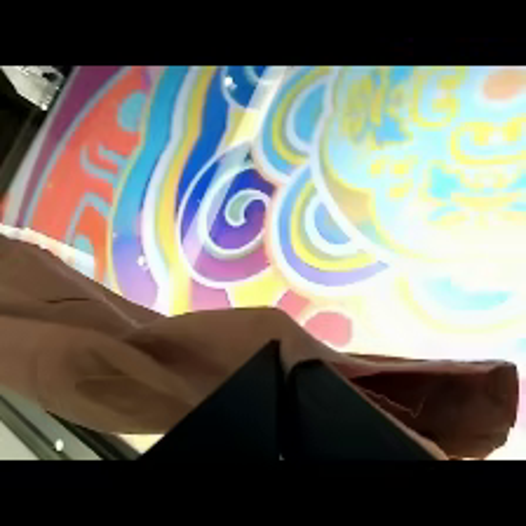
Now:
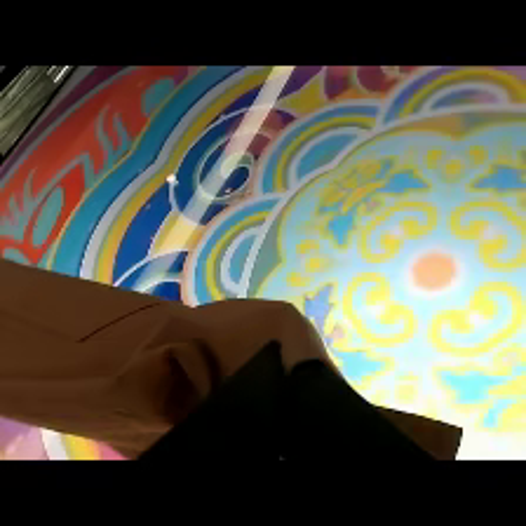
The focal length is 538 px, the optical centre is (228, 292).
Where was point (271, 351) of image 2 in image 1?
on the gripper
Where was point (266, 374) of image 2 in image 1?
on the gripper
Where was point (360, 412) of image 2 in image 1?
on the gripper
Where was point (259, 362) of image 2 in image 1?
on the gripper
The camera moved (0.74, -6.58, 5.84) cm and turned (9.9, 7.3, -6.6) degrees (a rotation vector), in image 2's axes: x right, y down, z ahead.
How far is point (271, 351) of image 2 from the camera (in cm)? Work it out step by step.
In image 1: it moves with the camera, so can't triangulate
Estimated depth: about 15.5 cm
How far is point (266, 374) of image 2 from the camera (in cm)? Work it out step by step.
In image 1: it moves with the camera, so can't triangulate
Estimated depth: about 13.9 cm
